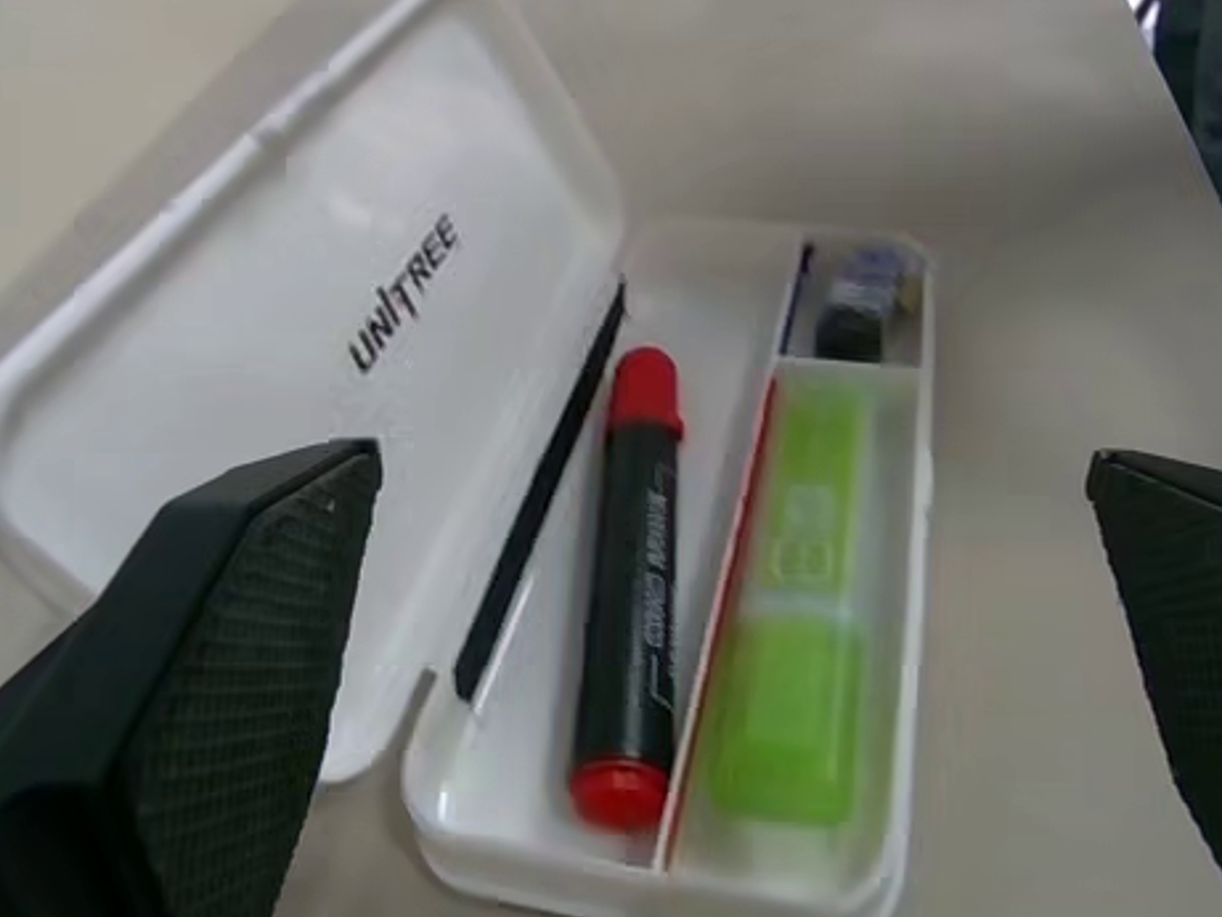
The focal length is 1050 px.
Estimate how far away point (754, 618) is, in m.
0.208
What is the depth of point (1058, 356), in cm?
28.0
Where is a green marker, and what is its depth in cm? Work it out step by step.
Pixel: (788, 674)
Edges: (741, 596), (860, 607)
Apparent size = √((860 − 741)² + (607 − 596)²) = 120 px
Physical size ≈ 2.4 cm
Depth = focal length × physical size ÷ apparent size = 1050 × 2.4 ÷ 120 = 21.0 cm
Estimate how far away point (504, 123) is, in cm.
26.3
